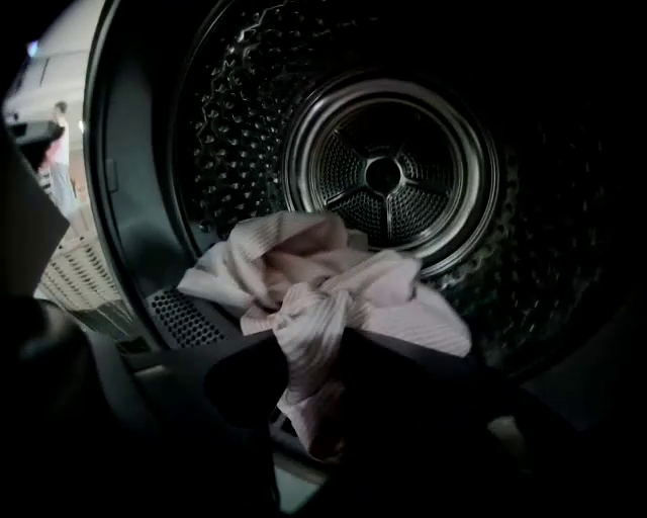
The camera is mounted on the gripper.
Q1. Measure how far the spot at pixel (215,202) and the washing machine near (389,177) are from each other. I need it in inches. Roughly is fine. Format: JSON
A1. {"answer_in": 16}

Q2. Which one's further back, the spot at pixel (337,130) or the spot at pixel (215,202)? Format: JSON
A2. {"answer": "spot at pixel (337,130)"}

Q3. Is the separation between the washing machine near (389,177) and the camera under 30 in? Format: JSON
A3. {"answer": true}

Q4. Camera-to-spot at pixel (458,210) range? I need it in inches. Roughly is fine. Format: JSON
A4. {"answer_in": 12}

Q5. Could you tell me how far apart the spot at pixel (458,210) and the spot at pixel (406,216) really are? I need it in inches. Roughly is fine. Format: JSON
A5. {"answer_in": 5}

